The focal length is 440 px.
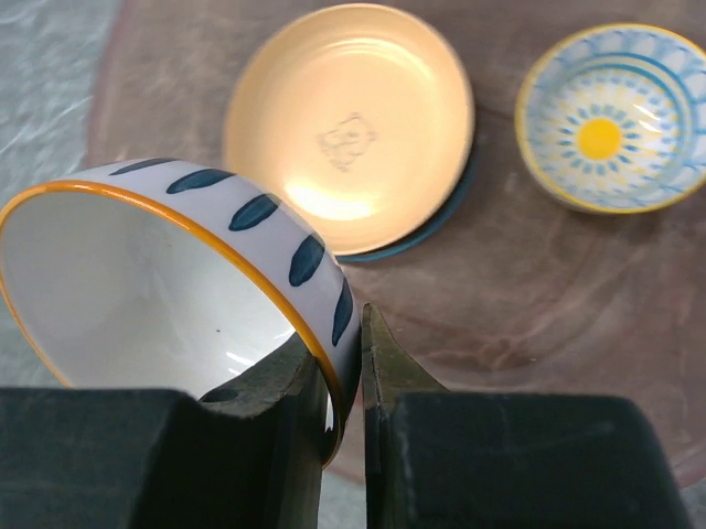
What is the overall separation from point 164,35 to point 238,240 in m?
0.469

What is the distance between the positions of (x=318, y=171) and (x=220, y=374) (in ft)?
0.741

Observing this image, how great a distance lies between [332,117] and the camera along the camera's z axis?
1.185ft

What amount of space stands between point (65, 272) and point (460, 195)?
10.78 inches

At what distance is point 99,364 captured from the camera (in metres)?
0.155

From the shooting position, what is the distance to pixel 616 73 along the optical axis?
0.298 meters

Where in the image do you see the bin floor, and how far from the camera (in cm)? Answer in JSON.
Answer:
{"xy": [530, 299], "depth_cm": 35.2}

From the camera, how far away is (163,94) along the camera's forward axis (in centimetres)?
45.2

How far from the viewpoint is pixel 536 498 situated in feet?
0.098

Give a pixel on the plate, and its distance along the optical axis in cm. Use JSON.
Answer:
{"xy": [348, 122], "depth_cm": 35.8}

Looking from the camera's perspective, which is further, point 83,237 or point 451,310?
point 451,310

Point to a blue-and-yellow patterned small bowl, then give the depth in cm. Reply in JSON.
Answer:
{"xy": [612, 116], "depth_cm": 30.9}

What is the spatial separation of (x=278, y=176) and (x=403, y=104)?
0.118 m

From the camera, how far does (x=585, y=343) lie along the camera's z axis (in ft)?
1.114

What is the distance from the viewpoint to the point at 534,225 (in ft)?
1.163

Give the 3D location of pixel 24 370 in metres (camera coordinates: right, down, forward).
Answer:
(-0.371, 0.120, 0.473)

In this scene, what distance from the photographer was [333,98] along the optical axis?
1.184ft

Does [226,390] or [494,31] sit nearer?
[226,390]

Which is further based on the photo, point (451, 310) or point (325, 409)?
point (451, 310)

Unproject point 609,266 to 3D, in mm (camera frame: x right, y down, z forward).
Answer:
(195, 3, 339)
